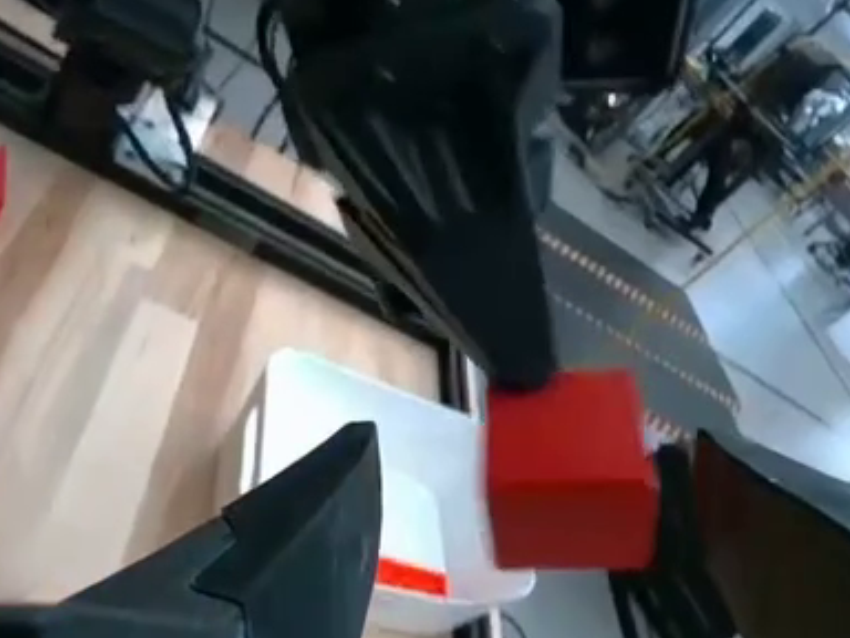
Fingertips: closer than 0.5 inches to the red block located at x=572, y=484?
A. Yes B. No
B.
